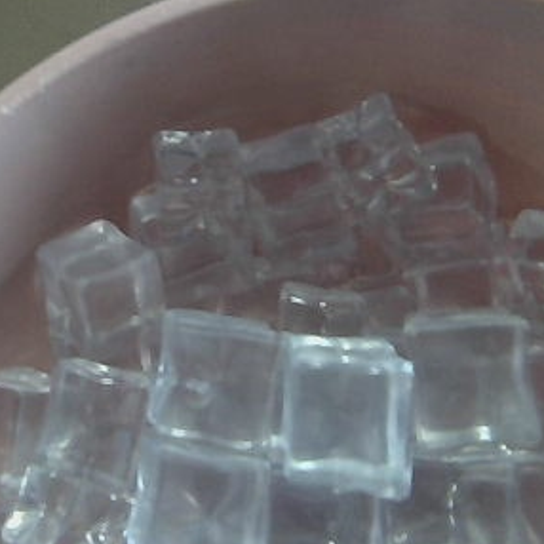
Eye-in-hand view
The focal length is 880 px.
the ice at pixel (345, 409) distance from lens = 7 in
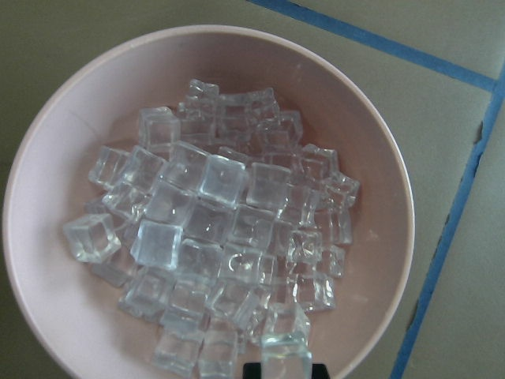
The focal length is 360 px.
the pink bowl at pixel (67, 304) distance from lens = 8 in
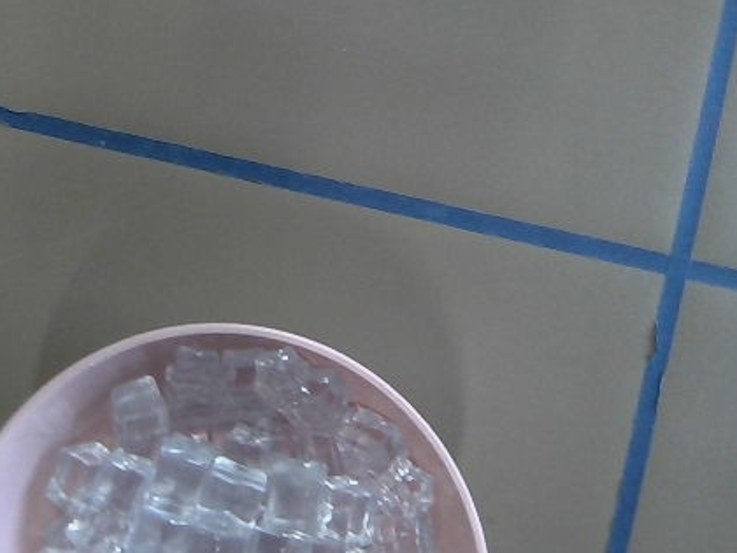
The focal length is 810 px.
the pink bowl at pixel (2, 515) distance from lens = 13 in
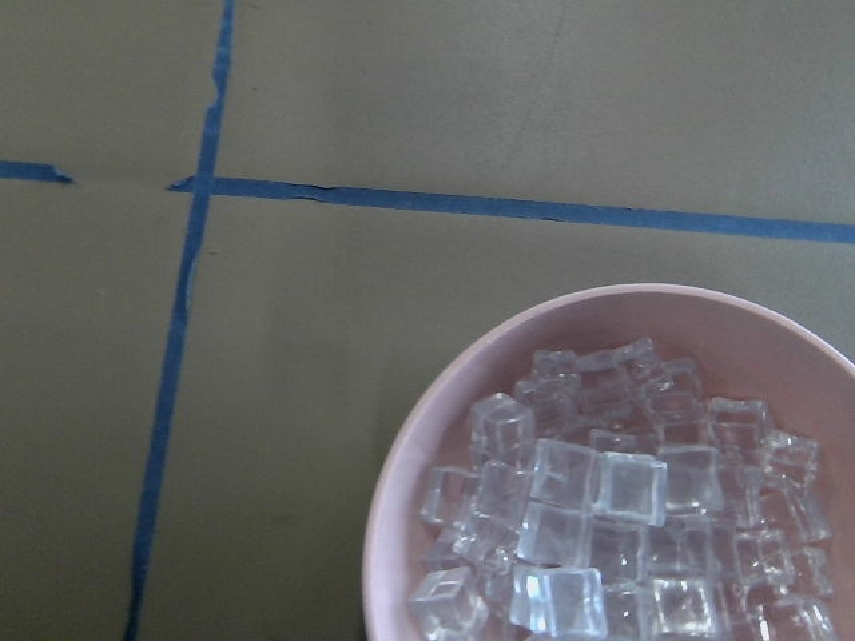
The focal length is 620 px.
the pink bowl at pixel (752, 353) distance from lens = 10 in
